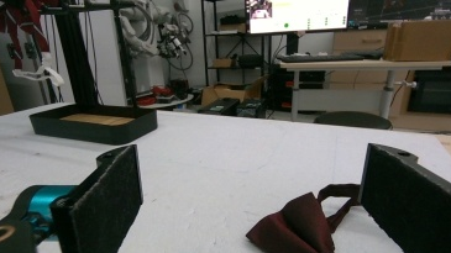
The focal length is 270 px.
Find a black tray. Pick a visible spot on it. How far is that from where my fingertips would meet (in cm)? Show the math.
Where the fingertips would meet: pixel (243, 163), depth ≈ 11.2 cm
Black tray: pixel (114, 135), depth ≈ 37.5 cm
Ahead = object depth - fingertip depth = 37.5 - 11.2 = 26.3 cm
Right of the fingertips ≈ -16.0 cm
Down from the fingertips ≈ -2.4 cm
Straight-line distance = sqrt(ahead^2 + right^2 + down^2) = sqrt(26.3^2 + (-16.0)^2 + (-2.4)^2) = 30.9 cm
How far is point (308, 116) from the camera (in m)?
2.622
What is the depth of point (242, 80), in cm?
329.1
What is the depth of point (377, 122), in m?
1.120
